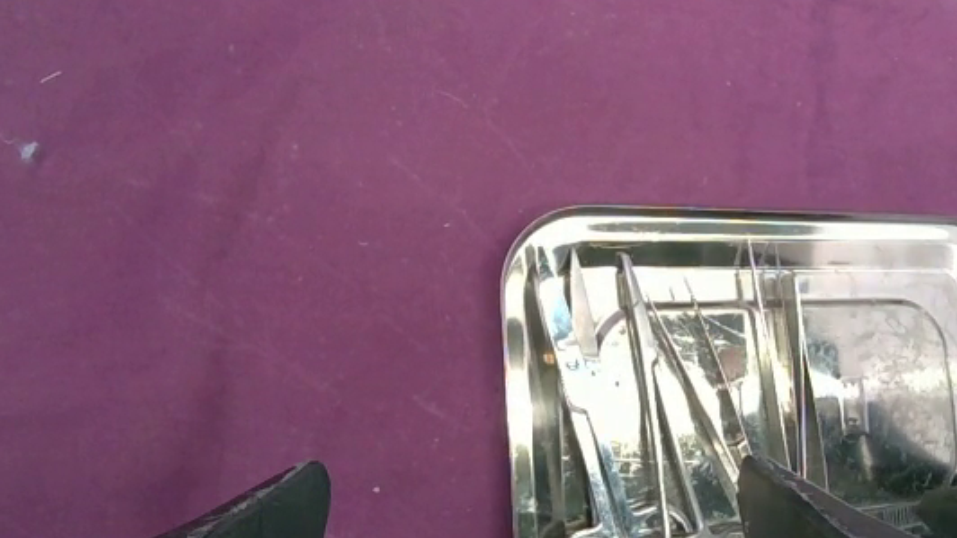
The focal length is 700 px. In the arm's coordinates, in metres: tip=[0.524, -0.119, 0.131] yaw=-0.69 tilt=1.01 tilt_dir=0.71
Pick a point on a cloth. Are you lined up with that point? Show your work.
Cloth: pixel (303, 126)
Going straight down, the gripper lands at: (467, 465)
Gap right in the picture ≈ -0.062 m
Gap up in the picture ≈ 0.120 m
Picture right, in the arm's axes = (cos(yaw), sin(yaw)) = (cos(-0.69), sin(-0.69)) = (0.771, -0.637)
Picture up, in the arm's axes = (-sin(yaw), cos(yaw)) = (0.637, 0.771)
Move = gap right · picture right + gap up · picture up = -0.062 · (0.771, -0.637) + 0.120 · (0.637, 0.771) = (0.029, 0.132) m
New position = tip + move = (0.524, -0.119) + (0.029, 0.132) = (0.553, 0.013) m
Length of the move = √(0.029² + 0.132²) = 0.135 m
Lined up (within 0.02 m)? 0.135 ≥ 0.02, so no
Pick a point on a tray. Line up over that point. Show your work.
Tray: pixel (907, 396)
Going straight down, the gripper lands at: (467, 465)
Gap right in the picture ≈ 0.194 m
Gap up in the picture ≈ 0.029 m
Picture right, in the arm's axes = (cos(yaw), sin(yaw)) = (cos(-0.69), sin(-0.69)) = (0.771, -0.637)
Picture up, in the arm's axes = (-sin(yaw), cos(yaw)) = (0.637, 0.771)
Move = gap right · picture right + gap up · picture up = 0.194 · (0.771, -0.637) + 0.029 · (0.637, 0.771) = (0.168, -0.101) m
New position = tip + move = (0.524, -0.119) + (0.168, -0.101) = (0.692, -0.220) m
Length of the move = √(0.168² + (-0.101)²) = 0.196 m
Lined up already (within 0.02 m)? 0.196 ≥ 0.02, so no
